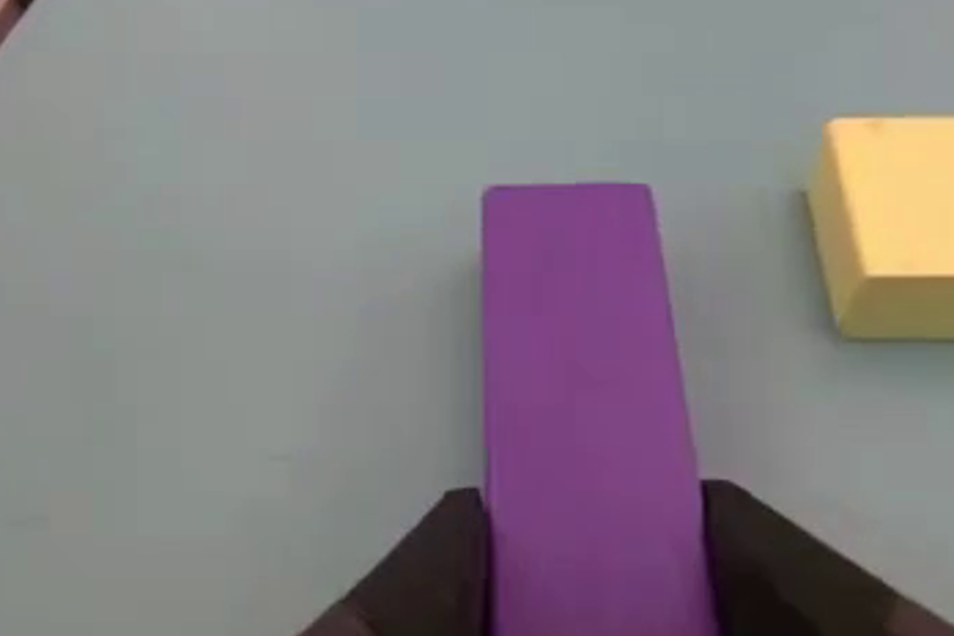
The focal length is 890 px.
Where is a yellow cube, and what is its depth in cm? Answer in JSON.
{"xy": [952, 226], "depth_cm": 11.6}
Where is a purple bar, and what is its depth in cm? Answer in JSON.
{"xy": [598, 464], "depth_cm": 9.9}
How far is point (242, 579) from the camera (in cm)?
10.6
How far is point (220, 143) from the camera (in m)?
0.143
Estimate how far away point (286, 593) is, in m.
0.105
